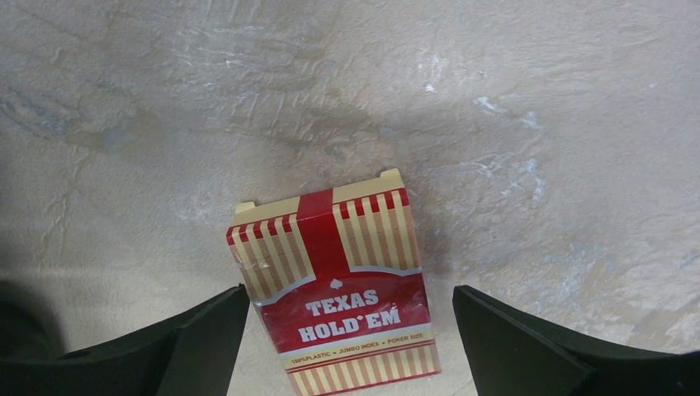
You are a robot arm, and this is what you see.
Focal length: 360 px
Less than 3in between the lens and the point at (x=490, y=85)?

no

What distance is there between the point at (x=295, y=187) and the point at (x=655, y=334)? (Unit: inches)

7.8in

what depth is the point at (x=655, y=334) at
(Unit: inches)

7.2in

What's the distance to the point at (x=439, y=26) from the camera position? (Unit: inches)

4.7in

